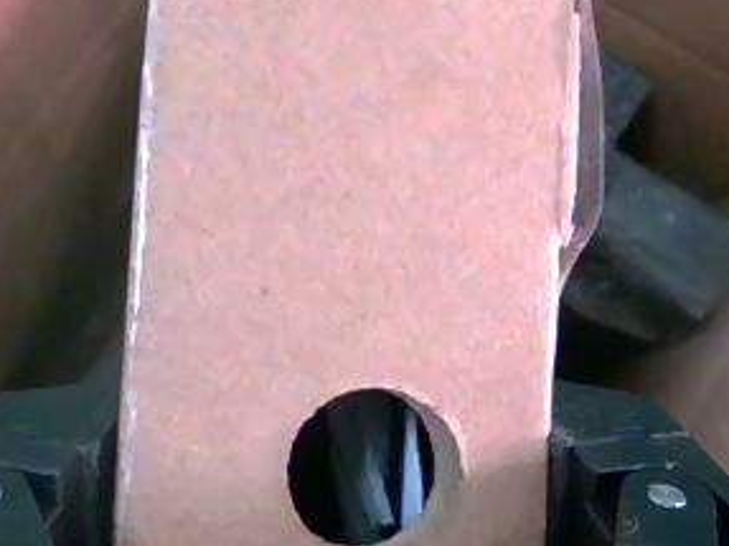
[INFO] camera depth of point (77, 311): 55.2 centimetres
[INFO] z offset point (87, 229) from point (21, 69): 12.3 centimetres
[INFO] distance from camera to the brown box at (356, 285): 12.6 centimetres
